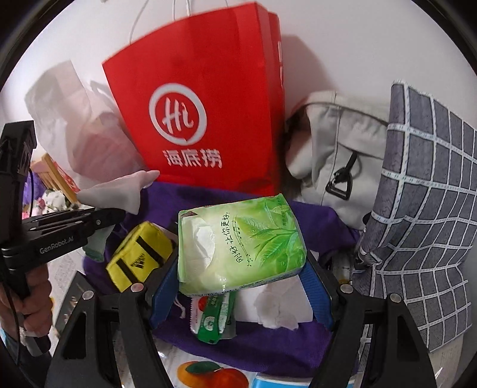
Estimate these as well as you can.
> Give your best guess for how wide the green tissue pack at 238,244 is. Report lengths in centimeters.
about 5.3 cm
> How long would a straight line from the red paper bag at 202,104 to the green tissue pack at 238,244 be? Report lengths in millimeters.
about 159 mm
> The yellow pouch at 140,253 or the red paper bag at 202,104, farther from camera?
the yellow pouch
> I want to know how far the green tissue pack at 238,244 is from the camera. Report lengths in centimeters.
about 10.2 cm
